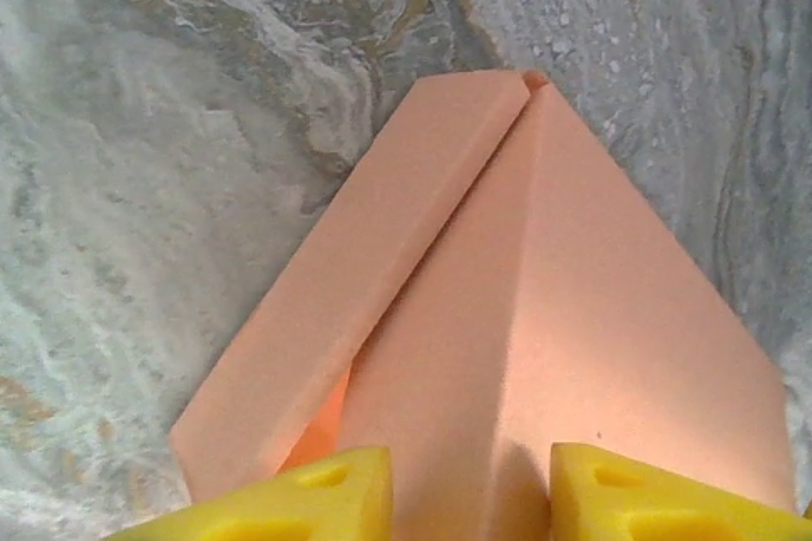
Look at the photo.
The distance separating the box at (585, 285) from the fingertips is 4.9 centimetres.
